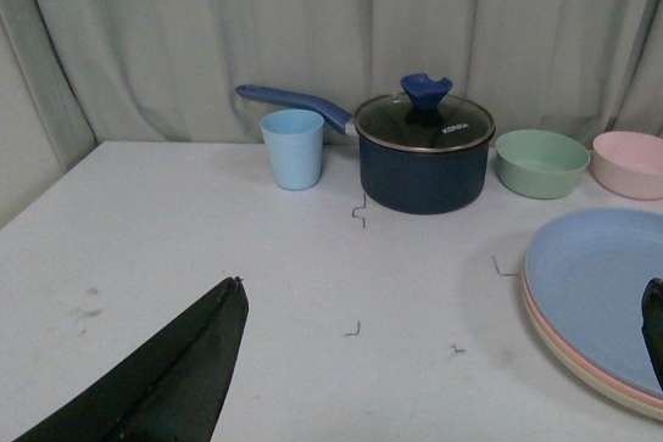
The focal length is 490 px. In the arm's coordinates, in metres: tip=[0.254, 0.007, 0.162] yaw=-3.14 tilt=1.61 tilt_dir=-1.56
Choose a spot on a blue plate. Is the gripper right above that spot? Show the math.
Blue plate: pixel (594, 258)
Going straight down, the gripper lands: below the picture
Gap right in the picture ≈ 0.207 m
Gap up in the picture ≈ 0.317 m
Picture right, in the arm's axes = (cos(yaw), sin(yaw)) = (cos(-3.14), sin(-3.14)) = (-1.000, -0.002)
Picture up, in the arm's axes = (-sin(yaw), cos(yaw)) = (0.002, -1.000)
Move = gap right × picture right + gap up × picture up = 0.207 × (-1.000, -0.002) + 0.317 × (0.002, -1.000) = (-0.206, -0.317) m
Target = tip + move = (0.254, 0.007) + (-0.206, -0.317) = (0.048, -0.310) m
Distance to move = √((-0.206)² + (-0.317)²) = 0.378 m
Lined up (within 0.02 m)? 0.378 ≥ 0.02, so no
